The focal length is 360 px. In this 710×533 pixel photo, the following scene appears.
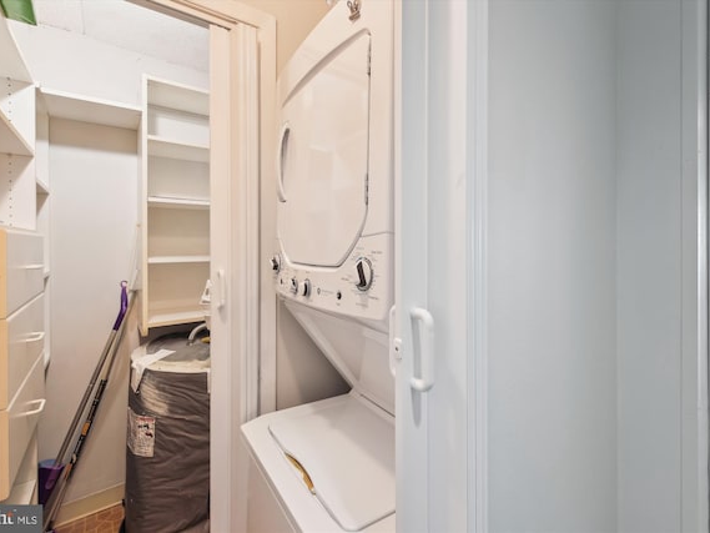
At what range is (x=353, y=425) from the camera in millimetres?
1226

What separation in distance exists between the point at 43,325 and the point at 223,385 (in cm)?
129

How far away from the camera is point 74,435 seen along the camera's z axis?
2.15 m

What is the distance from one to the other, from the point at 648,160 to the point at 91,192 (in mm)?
2739

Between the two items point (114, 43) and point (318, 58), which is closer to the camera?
point (318, 58)

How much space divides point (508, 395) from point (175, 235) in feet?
7.82

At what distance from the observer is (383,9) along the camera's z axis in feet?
2.44

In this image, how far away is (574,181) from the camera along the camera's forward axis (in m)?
0.79

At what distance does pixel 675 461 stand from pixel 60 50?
326 cm

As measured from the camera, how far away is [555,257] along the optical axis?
0.73m

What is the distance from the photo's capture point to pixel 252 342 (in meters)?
1.34

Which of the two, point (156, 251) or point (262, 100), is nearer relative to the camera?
point (262, 100)

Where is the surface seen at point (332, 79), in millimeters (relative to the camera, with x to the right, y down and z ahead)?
(-59, -485, 933)

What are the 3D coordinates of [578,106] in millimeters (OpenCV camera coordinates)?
(498, -356, 801)

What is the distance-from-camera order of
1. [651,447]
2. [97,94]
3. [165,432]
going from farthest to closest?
[97,94]
[165,432]
[651,447]

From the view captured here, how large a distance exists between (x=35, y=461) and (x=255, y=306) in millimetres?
1619

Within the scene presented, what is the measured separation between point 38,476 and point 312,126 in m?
2.31

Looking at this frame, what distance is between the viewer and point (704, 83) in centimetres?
81

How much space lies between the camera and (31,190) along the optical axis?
5.27 feet

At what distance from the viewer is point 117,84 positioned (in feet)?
7.39

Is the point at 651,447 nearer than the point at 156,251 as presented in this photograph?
Yes

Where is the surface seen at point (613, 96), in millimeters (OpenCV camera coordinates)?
(652, -429, 908)

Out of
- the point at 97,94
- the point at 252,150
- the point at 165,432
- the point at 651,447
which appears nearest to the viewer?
the point at 651,447
